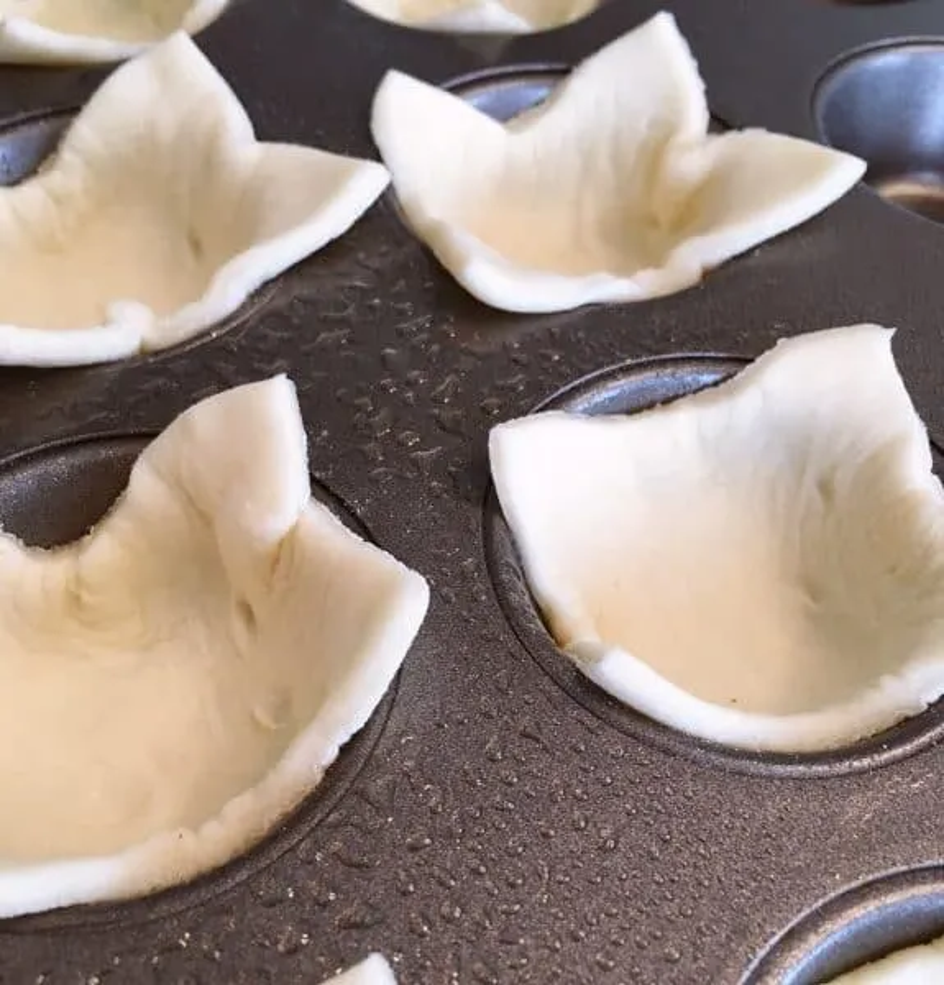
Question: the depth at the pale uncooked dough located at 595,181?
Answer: roughly 283 mm

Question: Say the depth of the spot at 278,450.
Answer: roughly 228 mm

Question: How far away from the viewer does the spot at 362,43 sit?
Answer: roughly 289 mm

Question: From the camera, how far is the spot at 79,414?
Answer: roughly 244 mm

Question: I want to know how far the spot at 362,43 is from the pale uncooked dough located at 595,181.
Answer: roughly 38 mm

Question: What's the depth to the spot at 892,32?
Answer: roughly 302 mm

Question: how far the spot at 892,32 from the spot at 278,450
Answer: roughly 127 mm

